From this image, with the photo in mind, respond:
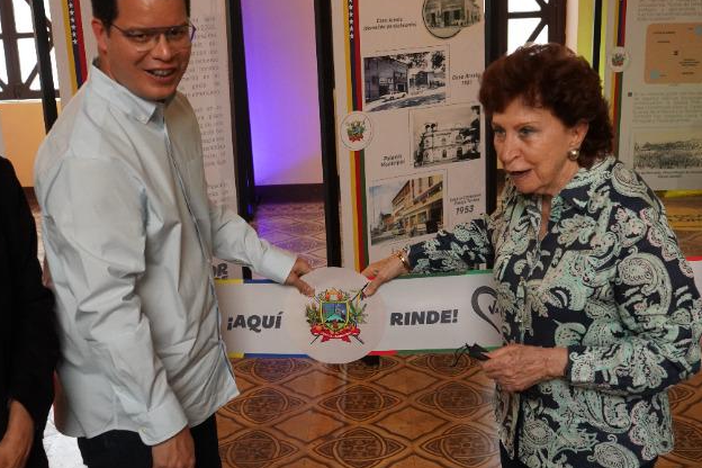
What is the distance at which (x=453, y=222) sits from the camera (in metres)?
4.20

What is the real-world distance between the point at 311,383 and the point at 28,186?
518 centimetres

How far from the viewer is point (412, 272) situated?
2.22 m

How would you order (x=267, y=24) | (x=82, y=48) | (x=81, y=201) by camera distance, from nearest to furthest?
(x=81, y=201)
(x=82, y=48)
(x=267, y=24)

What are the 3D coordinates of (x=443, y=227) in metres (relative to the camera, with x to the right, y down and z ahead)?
(0.46, -0.03, 4.19)

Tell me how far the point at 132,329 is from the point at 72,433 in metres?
0.37

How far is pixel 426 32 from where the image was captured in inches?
154

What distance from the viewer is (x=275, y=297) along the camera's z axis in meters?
2.33

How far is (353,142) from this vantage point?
3853 mm

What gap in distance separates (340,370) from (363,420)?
59 centimetres

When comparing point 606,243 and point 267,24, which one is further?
point 267,24

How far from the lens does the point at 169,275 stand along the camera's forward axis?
70.6 inches

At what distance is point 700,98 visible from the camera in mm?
6791

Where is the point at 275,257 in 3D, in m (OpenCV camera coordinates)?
(-0.21, 0.06, 2.26)

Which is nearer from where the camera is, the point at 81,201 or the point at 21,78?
the point at 81,201

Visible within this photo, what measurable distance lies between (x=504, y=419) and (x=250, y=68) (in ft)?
20.0

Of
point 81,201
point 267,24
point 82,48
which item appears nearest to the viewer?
point 81,201

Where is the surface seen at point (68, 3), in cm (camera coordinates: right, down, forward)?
(-132, -108, 387)

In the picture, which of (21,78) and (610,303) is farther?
(21,78)

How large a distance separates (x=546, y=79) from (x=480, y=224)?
1.87 feet

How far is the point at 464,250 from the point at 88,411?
971 mm

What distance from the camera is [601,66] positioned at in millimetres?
7085

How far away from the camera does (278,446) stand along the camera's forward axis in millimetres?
3547
